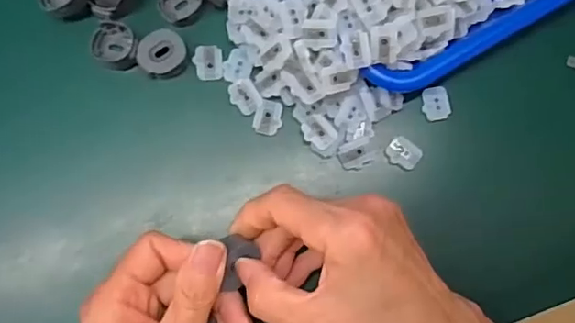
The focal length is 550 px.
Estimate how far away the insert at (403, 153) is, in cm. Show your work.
Endpoints: (388, 143), (416, 165)
Real size ≈ 2.3 cm
Size in pixels = √((416 − 388)² + (165 − 143)²) = 36 px
Depth = focal length × real size / size in pixels = 550 × 2.3 / 36 = 35.1 cm
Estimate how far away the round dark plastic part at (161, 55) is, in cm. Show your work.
Endpoints: (135, 53), (187, 53)
Real size ≈ 3.2 cm
Size in pixels = 187 − 135 = 52 px
Depth = focal length × real size / size in pixels = 550 × 3.2 / 52 = 33.8 cm
